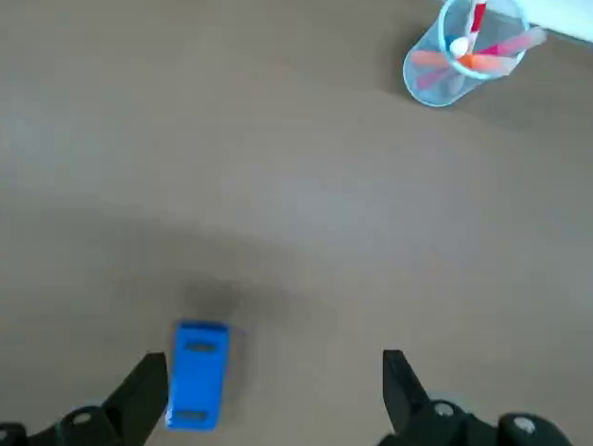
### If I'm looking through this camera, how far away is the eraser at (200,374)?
38.3 centimetres

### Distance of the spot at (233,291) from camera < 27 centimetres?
no

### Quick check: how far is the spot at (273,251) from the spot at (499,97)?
32.7 centimetres

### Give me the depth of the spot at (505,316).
43.7 centimetres

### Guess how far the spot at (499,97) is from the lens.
43.7 centimetres

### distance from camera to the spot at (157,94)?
41.2 centimetres

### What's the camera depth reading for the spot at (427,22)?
43.2 centimetres

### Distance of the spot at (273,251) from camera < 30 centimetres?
no

